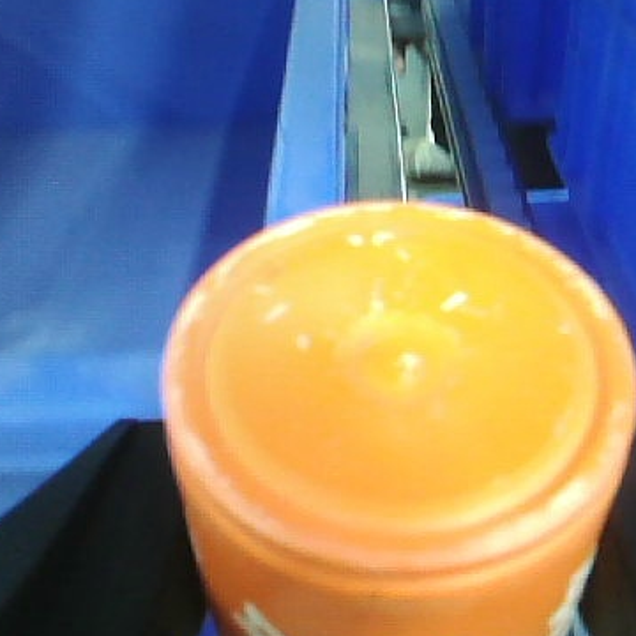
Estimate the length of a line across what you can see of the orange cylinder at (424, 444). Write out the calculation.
Actual size ≈ 4.3 cm
Opposite edges: (168, 444), (631, 444)
Size in pixels = 631 − 168 = 463 px
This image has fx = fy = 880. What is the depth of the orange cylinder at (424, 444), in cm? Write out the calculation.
Depth = focal length × actual size / size in pixels = 880 × 4.3 / 463 = 8.2 cm
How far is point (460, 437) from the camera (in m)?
0.080
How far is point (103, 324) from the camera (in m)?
0.454
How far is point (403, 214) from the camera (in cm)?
10.2
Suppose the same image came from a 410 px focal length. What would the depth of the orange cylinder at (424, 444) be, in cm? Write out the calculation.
Depth = focal length × actual size / size in pixels = 410 × 4.3 / 463 = 3.8 cm
